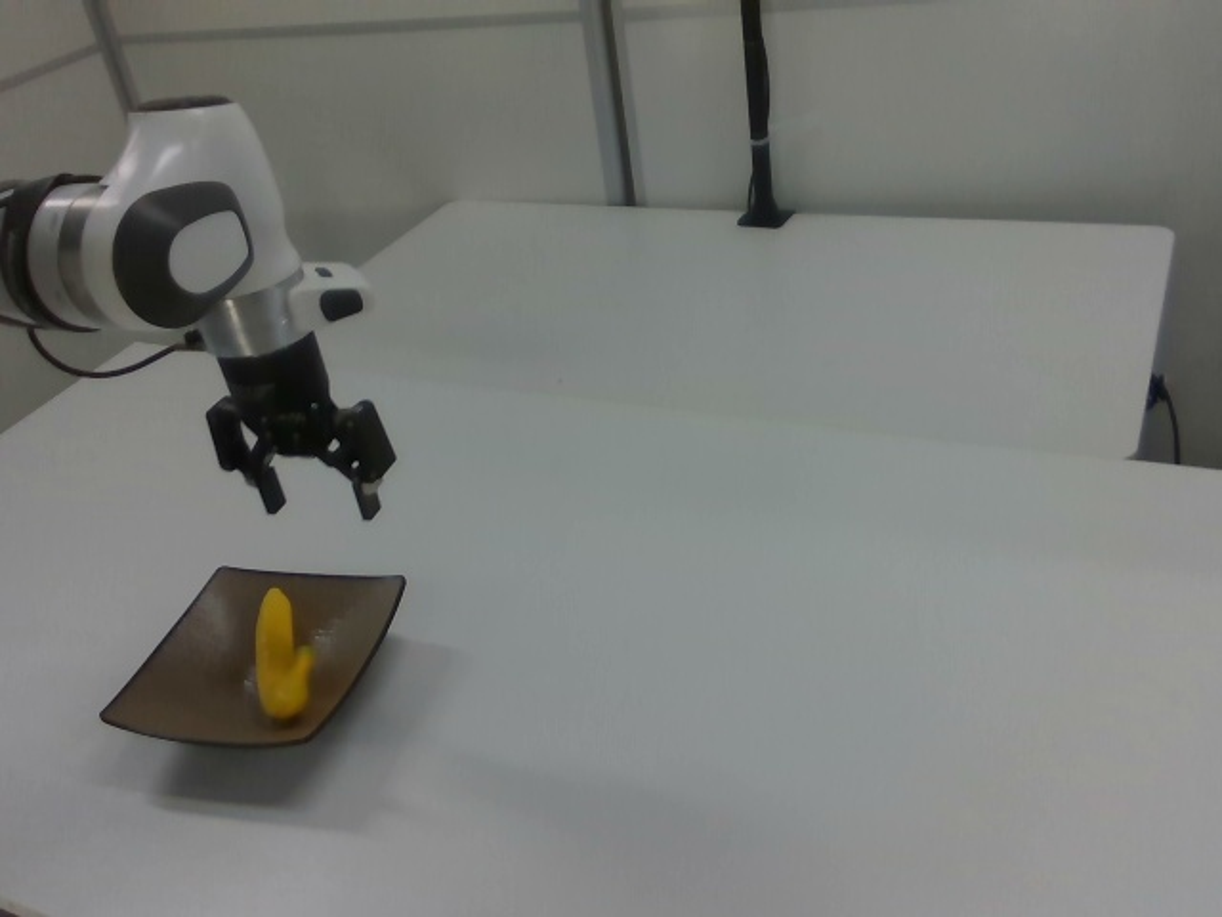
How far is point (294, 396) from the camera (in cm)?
88.1
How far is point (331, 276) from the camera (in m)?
0.874
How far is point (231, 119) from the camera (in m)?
0.784
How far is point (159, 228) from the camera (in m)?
0.722
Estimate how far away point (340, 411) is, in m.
0.907
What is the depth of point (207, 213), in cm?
74.6
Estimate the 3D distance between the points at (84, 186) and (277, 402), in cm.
20.3
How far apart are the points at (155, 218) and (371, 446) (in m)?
0.251
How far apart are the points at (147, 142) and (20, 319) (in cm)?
15.1
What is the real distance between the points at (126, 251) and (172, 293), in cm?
3.7
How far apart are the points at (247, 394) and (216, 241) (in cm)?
15.2
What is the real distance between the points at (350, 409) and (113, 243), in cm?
23.7
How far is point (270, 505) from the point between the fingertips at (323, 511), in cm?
4.6
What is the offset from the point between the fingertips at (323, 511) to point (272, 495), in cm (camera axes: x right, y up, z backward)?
-4.4, 1.3, -0.4
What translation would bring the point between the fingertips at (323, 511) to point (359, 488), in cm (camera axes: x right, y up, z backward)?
3.9, 2.0, 4.0
